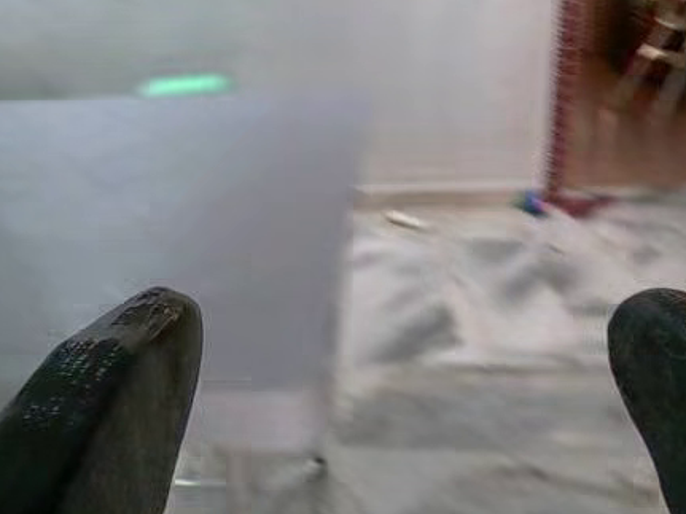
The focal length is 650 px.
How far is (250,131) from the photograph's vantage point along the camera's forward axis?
870 millimetres

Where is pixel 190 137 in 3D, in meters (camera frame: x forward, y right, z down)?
(0.870, -0.205, -0.159)

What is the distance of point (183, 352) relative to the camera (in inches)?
3.61

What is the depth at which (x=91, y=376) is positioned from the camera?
7.0 cm

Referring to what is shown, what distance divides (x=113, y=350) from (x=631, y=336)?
0.07m

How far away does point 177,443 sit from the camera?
0.297 feet

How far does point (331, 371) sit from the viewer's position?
354mm

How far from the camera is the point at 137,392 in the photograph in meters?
0.07

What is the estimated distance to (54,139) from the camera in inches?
35.21

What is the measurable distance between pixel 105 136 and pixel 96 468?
0.91m

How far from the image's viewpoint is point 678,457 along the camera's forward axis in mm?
83

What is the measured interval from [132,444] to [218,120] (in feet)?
2.89

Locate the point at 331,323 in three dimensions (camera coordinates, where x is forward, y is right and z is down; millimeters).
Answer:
(382, -7, 40)

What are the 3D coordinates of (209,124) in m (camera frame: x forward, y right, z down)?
(0.904, -0.186, -0.183)

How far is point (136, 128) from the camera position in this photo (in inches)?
35.89
